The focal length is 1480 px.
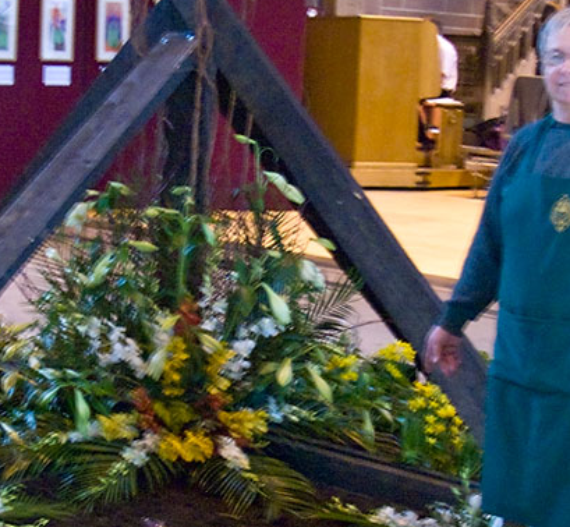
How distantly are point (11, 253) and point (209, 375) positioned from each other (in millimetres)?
753

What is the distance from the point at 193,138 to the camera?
183 inches

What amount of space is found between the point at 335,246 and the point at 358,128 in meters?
9.57

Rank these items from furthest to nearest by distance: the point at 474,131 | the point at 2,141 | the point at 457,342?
the point at 474,131
the point at 2,141
the point at 457,342

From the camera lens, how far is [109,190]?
4764mm

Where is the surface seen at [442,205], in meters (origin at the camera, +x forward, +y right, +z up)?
(12.92, 1.36, 0.50)

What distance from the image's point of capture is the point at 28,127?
34.9 ft

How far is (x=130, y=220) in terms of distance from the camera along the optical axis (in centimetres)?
467

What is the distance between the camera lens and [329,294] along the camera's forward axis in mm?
5002

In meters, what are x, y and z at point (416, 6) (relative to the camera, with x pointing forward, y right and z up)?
(18.18, 1.58, 3.12)

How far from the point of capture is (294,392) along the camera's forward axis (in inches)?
188

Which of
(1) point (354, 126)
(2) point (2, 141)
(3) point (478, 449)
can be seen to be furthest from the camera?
(1) point (354, 126)

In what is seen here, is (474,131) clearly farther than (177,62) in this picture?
Yes

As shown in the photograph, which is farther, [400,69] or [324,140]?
[400,69]

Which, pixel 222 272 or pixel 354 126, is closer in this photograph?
pixel 222 272

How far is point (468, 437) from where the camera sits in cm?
447

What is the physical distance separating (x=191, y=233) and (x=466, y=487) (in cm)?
118

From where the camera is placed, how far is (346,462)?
445 cm

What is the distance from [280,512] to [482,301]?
39.3 inches

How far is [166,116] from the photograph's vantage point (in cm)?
477

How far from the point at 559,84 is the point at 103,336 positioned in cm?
178

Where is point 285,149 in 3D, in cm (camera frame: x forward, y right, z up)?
(454, 0, 35)

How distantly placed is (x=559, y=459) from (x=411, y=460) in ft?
3.91
